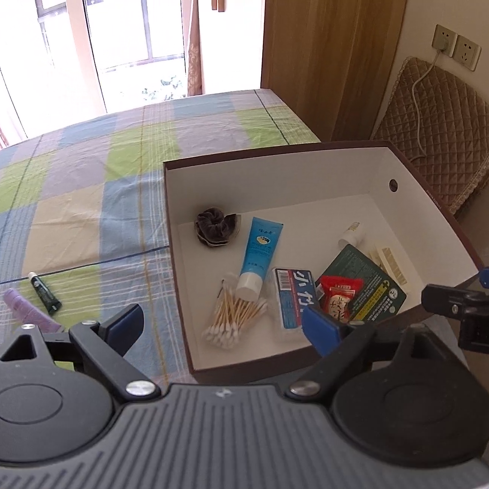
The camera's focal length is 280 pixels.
[request] To reach the blue tube, which way would the dark green packet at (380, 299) need to slide across the image, right or left?
A. left B. right
[reply] A
[request] I'm curious, is the blue tube narrower than 2 centimetres?
A. Yes B. No
[reply] B
